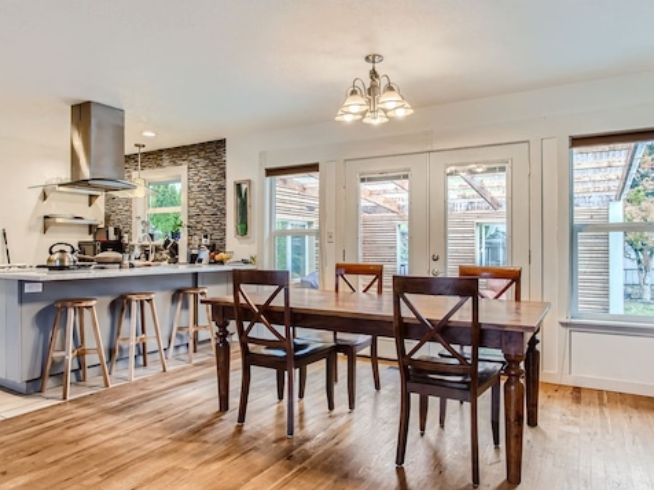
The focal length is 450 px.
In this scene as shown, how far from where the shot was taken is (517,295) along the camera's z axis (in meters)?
2.95

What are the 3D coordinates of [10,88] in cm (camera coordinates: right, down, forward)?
(-270, -134, 404)

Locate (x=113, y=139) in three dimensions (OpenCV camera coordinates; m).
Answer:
(-2.10, -1.05, 4.62)

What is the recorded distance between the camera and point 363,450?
8.13 ft

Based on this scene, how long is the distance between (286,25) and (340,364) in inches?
116

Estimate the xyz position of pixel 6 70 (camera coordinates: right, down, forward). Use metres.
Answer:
(-2.44, -1.34, 3.61)

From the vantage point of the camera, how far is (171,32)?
114 inches

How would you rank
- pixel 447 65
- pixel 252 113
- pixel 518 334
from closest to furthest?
pixel 518 334 → pixel 447 65 → pixel 252 113

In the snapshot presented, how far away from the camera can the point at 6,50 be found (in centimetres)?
322

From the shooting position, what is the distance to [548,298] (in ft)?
12.1

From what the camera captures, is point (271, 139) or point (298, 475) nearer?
point (298, 475)

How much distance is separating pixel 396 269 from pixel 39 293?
304 centimetres

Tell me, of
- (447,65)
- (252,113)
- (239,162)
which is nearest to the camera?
(447,65)

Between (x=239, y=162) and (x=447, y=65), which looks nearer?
(x=447, y=65)

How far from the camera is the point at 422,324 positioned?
220 centimetres

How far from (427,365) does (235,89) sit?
2958 mm

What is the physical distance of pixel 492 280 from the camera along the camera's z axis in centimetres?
346

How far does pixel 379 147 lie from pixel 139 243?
376 centimetres

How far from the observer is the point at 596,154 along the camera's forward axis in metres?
3.56

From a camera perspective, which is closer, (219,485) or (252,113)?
(219,485)

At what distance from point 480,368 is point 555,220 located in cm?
192

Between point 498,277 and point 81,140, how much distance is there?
4.03 metres

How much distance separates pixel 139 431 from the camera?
2.82m
